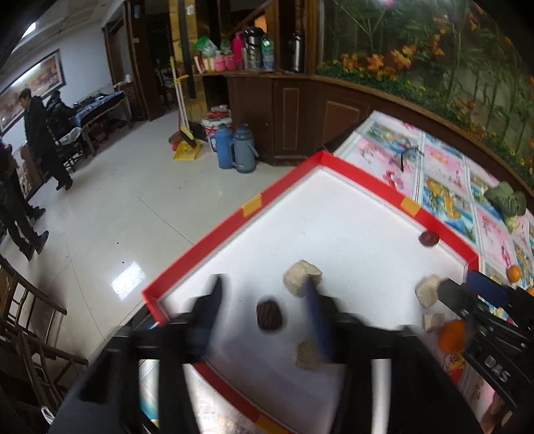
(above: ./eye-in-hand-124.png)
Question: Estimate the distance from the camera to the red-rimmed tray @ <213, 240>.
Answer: I'd estimate 0.175 m.

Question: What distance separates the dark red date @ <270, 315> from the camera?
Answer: About 0.145 m from the camera.

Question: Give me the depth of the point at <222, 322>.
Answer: It's 0.146 m away.

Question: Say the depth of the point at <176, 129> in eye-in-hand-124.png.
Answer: It's about 2.313 m away.

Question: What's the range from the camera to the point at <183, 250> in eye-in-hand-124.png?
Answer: The camera is 1.141 m from the point at <183, 250> in eye-in-hand-124.png.

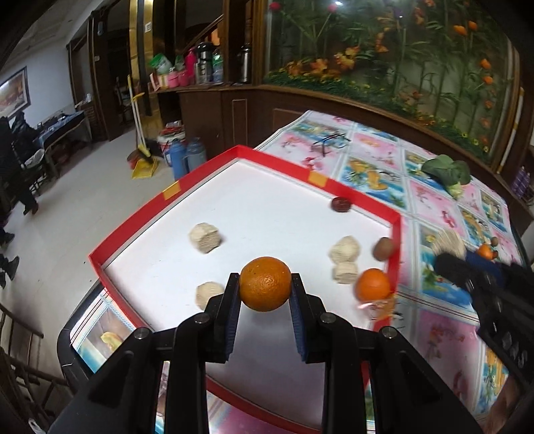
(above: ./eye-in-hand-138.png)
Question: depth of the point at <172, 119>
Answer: Estimated at 1.693 m.

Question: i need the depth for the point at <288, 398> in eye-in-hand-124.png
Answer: Depth: 0.108 m.

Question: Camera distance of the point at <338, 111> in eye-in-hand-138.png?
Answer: 1.053 m or so.

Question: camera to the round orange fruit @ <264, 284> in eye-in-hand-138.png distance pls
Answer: 0.103 m or so.

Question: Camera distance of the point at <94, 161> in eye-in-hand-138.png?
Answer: The point at <94, 161> in eye-in-hand-138.png sits about 2.038 m away.

